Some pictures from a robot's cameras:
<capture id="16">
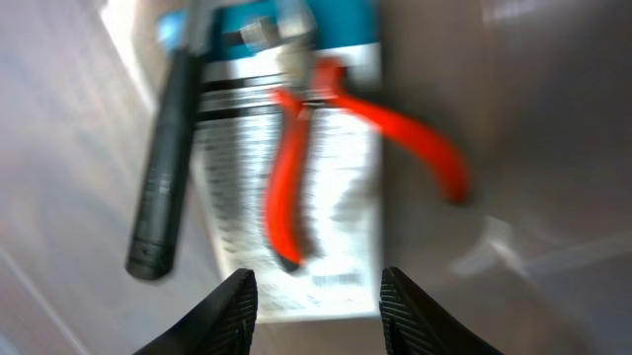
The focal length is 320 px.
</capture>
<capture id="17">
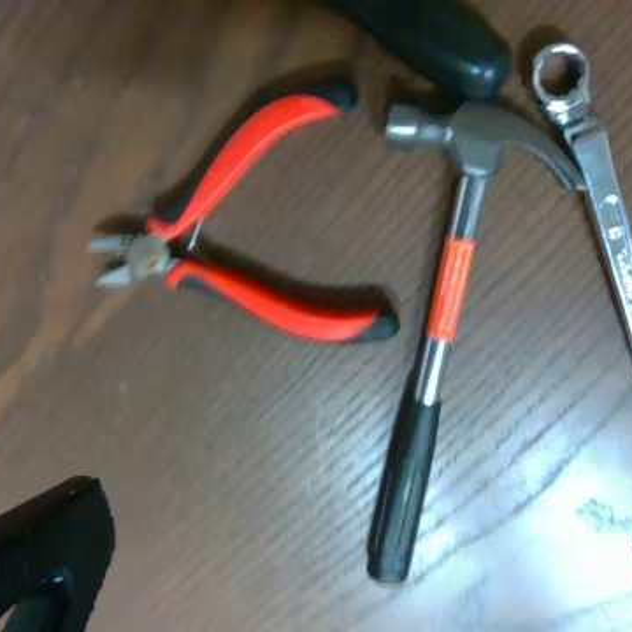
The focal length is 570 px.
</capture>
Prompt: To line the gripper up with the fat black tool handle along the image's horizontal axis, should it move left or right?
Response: Right

